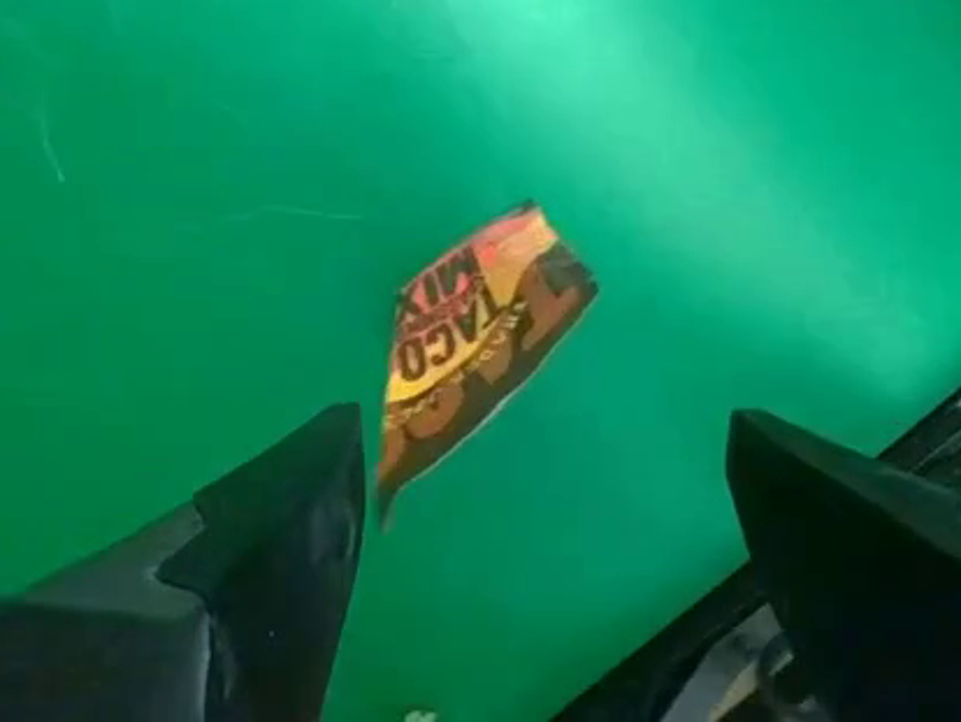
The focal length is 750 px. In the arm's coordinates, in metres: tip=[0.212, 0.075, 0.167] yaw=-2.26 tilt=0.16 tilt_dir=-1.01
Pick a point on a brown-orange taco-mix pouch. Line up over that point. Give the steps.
Brown-orange taco-mix pouch: pixel (477, 340)
Spot straight below the gripper: (511, 328)
Offset right in the image ≈ -0.008 m
Offset up in the image ≈ -0.006 m
Image right, in the arm's axes = (cos(yaw), sin(yaw)) = (cos(-2.26), sin(-2.26)) = (-0.636, -0.772)
Image up, in the arm's axes = (-sin(yaw), cos(yaw)) = (0.772, -0.636)
Move = offset right × image right + offset up × image up = -0.008 × (-0.636, -0.772) + (-0.006) × (0.772, -0.636) = (0.000, 0.010) m
New position = tip + move = (0.212, 0.075) + (0.000, 0.010) = (0.212, 0.085) m
Length of the move = √(0.000² + 0.010²) = 0.010 m
Lined up before moving (within 0.02 m)? 0.010 < 0.02, so yes
